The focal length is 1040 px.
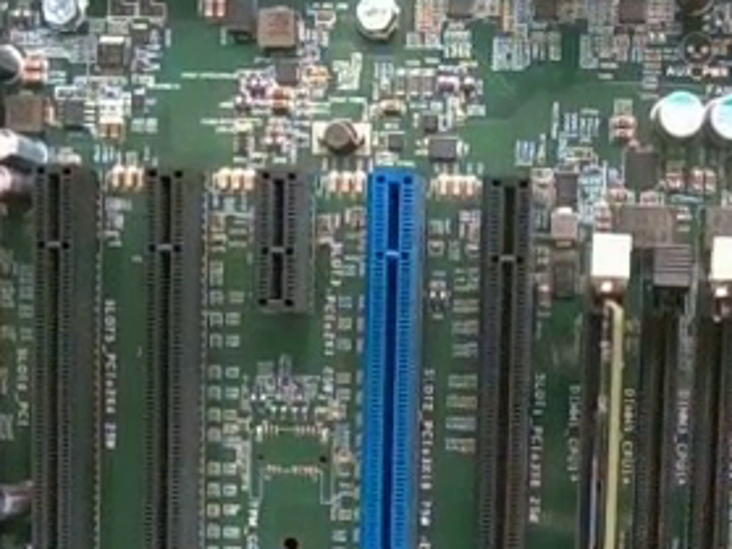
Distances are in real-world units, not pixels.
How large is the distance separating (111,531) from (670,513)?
0.11 m

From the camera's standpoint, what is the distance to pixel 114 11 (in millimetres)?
206

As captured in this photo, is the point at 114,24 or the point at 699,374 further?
the point at 114,24

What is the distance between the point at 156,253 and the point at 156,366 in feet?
0.07

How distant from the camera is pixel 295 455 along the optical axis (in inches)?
7.81

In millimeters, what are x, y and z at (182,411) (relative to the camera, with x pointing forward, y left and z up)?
(198, 33, -26)

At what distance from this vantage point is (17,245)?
20.9 cm

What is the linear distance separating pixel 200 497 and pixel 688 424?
0.305 ft

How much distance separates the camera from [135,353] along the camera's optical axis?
204 mm

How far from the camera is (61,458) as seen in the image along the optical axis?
0.20 m

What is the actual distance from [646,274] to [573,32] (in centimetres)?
4.7

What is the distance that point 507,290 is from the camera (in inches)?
7.28

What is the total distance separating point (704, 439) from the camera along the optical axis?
0.597 feet

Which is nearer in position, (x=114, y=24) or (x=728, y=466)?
(x=728, y=466)

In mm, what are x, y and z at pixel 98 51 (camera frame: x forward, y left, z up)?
(206, 49, 41)

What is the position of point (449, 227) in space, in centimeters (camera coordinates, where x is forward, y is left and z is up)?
(19.3, -1.6, 0.9)

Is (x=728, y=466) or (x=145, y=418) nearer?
(x=728, y=466)

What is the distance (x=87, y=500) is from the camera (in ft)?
0.66

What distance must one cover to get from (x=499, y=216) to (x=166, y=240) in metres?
0.06

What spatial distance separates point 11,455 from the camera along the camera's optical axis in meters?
0.21
